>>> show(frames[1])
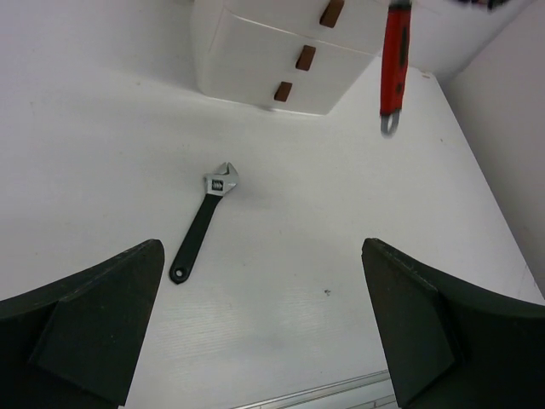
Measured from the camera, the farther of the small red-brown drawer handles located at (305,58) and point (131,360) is the small red-brown drawer handles located at (305,58).
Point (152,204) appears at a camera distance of 42.0 centimetres.
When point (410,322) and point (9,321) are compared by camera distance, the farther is point (410,322).
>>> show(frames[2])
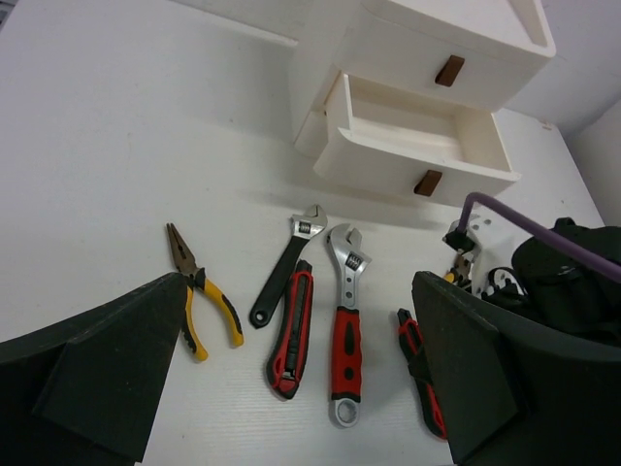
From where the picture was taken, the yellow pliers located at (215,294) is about 41.2 centimetres away.
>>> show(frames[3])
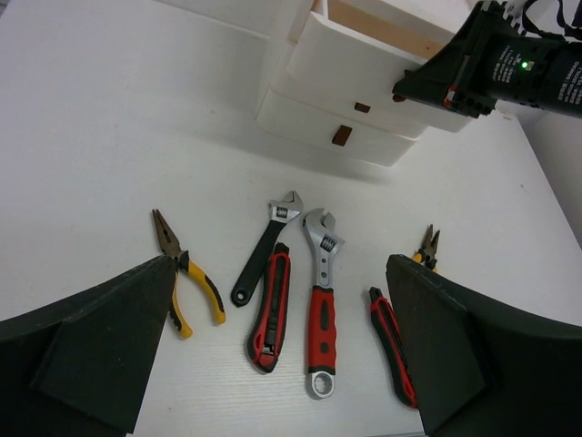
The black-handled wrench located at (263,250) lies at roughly 46.2 centimetres from the camera.
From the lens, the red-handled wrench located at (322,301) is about 45.3 centimetres away.
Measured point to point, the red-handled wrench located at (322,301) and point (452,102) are 27.1 centimetres apart.
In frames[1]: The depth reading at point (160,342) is 35.6 centimetres.
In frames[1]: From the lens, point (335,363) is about 42.5 centimetres away.
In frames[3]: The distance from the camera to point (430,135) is 73.3 centimetres.
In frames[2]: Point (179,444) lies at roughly 34.7 centimetres from the camera.
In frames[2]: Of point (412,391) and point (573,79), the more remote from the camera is point (573,79).
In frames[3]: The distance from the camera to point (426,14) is 43.1 centimetres.
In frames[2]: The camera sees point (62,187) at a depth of 42.1 centimetres.
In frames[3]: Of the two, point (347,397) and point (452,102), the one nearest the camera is point (452,102).
